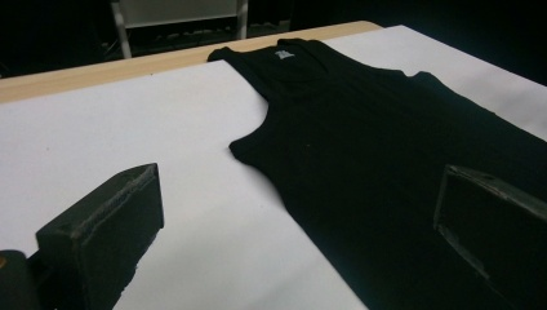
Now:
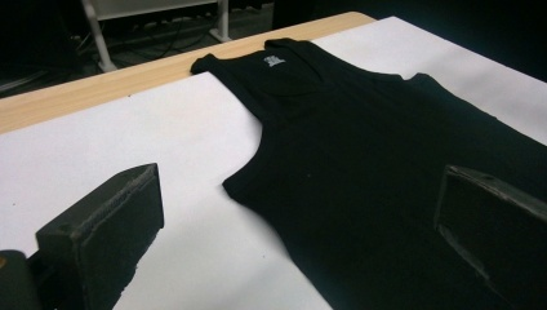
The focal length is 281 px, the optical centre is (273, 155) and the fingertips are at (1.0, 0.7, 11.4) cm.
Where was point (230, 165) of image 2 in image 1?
[237, 133]
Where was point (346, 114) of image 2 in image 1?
[347, 100]
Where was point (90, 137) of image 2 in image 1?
[115, 104]
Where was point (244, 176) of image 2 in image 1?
[249, 142]
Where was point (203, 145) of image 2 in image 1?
[214, 116]
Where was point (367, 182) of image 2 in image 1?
[363, 156]
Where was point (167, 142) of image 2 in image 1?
[182, 112]
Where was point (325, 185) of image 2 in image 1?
[323, 154]
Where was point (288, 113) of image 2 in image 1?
[293, 95]
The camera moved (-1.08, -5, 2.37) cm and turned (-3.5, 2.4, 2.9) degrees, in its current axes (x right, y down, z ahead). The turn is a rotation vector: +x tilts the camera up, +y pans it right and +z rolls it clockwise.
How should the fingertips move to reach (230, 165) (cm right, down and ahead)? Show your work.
Same point in image 1: (237, 133)
Lens distortion: small
With the camera's turn undone = (237, 133) rotated by (3.5, -2.4, -2.9) degrees = (223, 118)
Shift in y = 118 - 165 = -47 px
Pixels from centre = 118 - 155 = -37 px
Depth = (focal length · move down - pixels from centre · move ahead) / shift = (281 · (-5) - (-37) · 2.37) / (-47) = (-1405 - (-87.69)) / (-47) = -1317.31 / (-47) = 28.0 cm
Right of the camera = (x - centre x) · depth / focal length = (230 - 273) · 28.0 / 281 = -4.3 cm
Down from the camera = (y - centre y) · depth / focal length = (165 - 155) · 28.0 / 281 = 1.0 cm
From the fingertips = (right, down, depth) - fingertips = (-4.3, 1.0, 28.0) - (1.0, 0.7, 11.4) = (-5.3, 0.3, 16.6) cm
Would the fingertips close on that exact spot? no
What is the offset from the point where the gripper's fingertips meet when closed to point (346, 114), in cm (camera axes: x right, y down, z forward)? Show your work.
Same point in image 1: (347, 100)
Lens distortion: small
With the camera's turn undone = (347, 100) rotated by (3.5, -2.4, -2.9) degrees = (332, 79)
Shift in y = 79 - 114 = -35 px
Pixels from centre = 79 - 155 = -76 px
Depth = (focal length · move down - pixels from centre · move ahead) / shift = (281 · (-5) - (-76) · 2.37) / (-35) = (-1405 - (-180.12)) / (-35) = -1224.88 / (-35) = 35.0 cm
Right of the camera = (x - centre x) · depth / focal length = (346 - 273) · 35.0 / 281 = 9.1 cm
Down from the camera = (y - centre y) · depth / focal length = (114 - 155) · 35.0 / 281 = -5.1 cm
From the fingertips = (right, down, depth) - fingertips = (9.1, -5.1, 35.0) - (1.0, 0.7, 11.4) = (8.1, -5.8, 23.6) cm
Would the fingertips close on that exact spot? no
